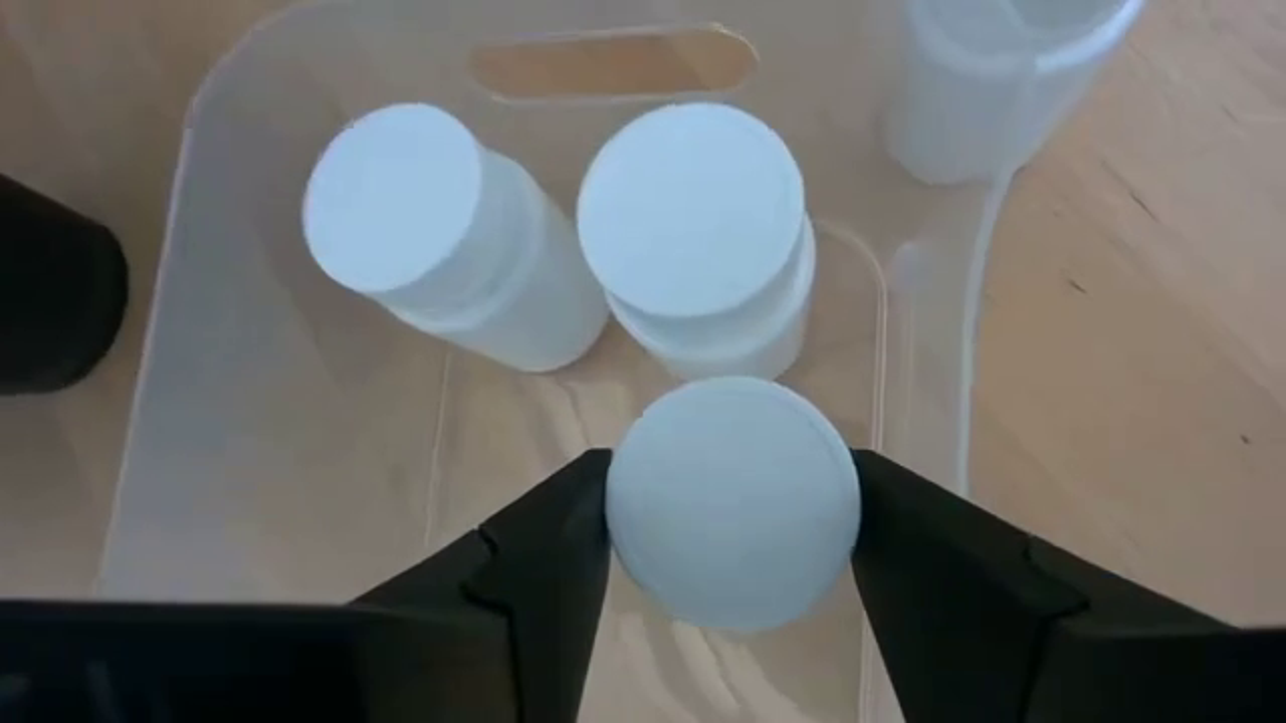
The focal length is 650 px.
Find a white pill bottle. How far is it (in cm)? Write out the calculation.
Position in the image: (734, 493)
Edges: (643, 411), (824, 593)
Apparent size = sqrt((824 - 643)^2 + (593 - 411)^2) = 257 px
Actual size ≈ 3.6 cm
Distance = focal length * actual size / apparent size = 650 * 3.6 / 257 = 9.1 cm
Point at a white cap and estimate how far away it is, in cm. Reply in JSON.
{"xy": [627, 511], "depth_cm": 9.5}
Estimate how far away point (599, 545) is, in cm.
9.1
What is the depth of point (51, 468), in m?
0.214
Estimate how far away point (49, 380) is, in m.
0.210
